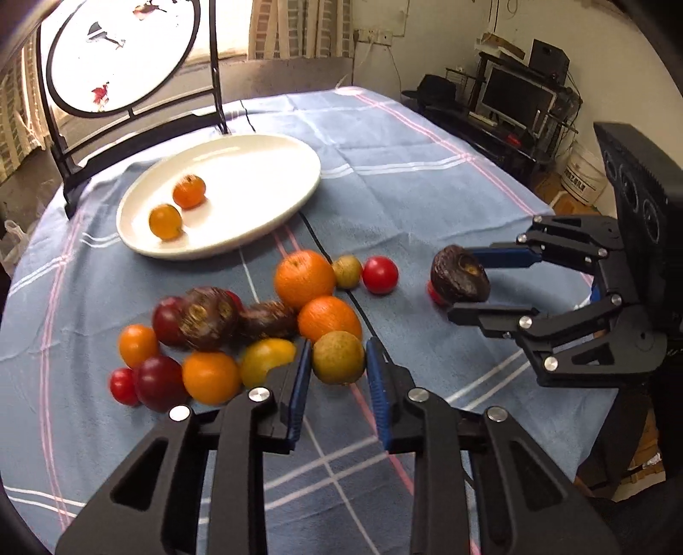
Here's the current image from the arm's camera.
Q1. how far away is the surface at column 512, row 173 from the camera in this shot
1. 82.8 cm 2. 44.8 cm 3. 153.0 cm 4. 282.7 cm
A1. 1

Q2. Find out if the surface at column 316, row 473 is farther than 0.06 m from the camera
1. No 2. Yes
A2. 2

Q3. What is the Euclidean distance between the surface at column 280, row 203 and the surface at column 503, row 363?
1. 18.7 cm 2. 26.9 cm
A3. 2

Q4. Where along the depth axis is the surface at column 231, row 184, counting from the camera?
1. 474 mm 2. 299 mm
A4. 2

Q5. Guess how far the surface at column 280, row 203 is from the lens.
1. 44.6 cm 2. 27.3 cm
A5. 2

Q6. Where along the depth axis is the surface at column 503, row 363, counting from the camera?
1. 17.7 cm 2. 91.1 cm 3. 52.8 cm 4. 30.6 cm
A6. 1

